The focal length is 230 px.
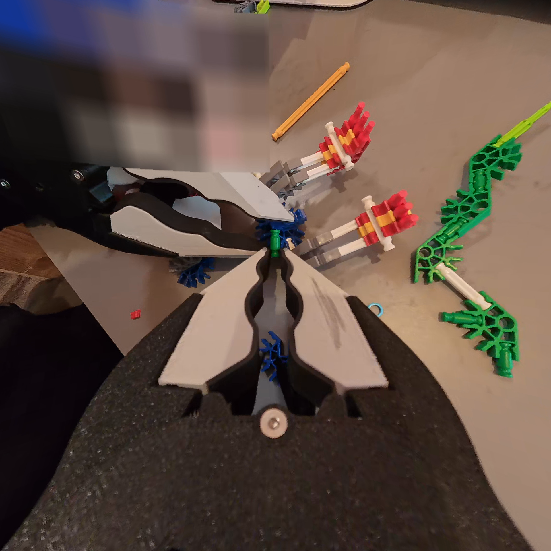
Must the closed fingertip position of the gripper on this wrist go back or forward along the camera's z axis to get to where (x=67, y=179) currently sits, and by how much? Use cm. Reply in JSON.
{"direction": "back", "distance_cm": 3.4}

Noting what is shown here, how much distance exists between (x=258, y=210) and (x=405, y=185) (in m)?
0.11

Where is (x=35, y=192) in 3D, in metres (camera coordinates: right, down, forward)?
(-0.129, -0.044, 0.124)

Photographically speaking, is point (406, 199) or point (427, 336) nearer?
point (427, 336)

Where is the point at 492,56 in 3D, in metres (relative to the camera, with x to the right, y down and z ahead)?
(0.156, -0.157, 0.166)

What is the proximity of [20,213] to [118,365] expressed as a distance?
1.154 feet

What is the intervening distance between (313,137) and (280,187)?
0.08 metres

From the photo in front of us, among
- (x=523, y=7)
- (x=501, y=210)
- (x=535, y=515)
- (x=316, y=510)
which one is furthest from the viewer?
(x=523, y=7)

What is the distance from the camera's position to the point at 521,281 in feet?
0.43

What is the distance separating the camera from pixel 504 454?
0.383 ft

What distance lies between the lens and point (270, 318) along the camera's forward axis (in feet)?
0.56

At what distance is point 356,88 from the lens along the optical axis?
0.636 feet

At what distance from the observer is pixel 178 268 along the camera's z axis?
19.2cm

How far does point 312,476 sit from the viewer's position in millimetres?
44

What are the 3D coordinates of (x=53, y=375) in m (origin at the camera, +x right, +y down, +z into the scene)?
(-0.184, 0.083, 0.191)

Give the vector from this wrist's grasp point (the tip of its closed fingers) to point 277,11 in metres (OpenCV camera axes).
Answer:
(0.001, -0.266, 0.093)

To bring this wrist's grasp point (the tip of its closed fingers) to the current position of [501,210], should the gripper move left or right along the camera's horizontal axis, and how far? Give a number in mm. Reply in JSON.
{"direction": "right", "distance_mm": 139}

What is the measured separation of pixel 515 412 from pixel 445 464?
0.12 m

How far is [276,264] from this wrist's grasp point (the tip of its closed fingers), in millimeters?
27

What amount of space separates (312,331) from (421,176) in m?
0.15

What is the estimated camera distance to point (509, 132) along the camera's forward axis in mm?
143

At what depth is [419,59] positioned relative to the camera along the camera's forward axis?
0.18 meters

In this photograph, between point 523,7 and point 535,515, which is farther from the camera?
point 523,7

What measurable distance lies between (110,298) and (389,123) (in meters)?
0.29

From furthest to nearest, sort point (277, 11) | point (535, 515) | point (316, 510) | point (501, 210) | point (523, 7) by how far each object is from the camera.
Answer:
point (277, 11), point (523, 7), point (501, 210), point (535, 515), point (316, 510)

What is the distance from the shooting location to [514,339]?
122 millimetres

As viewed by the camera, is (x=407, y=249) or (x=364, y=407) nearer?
(x=364, y=407)
